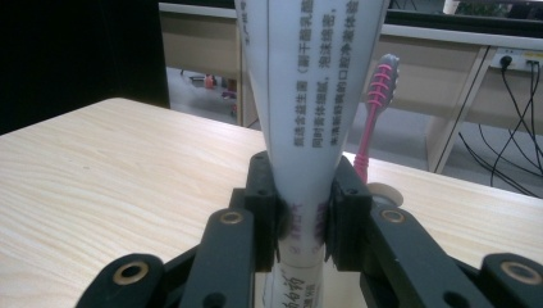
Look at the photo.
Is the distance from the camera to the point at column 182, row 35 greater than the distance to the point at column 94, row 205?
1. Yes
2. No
1
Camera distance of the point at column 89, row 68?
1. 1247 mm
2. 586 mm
1
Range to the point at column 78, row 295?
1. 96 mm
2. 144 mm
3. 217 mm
3
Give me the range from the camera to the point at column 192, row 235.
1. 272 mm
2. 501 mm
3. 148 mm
1
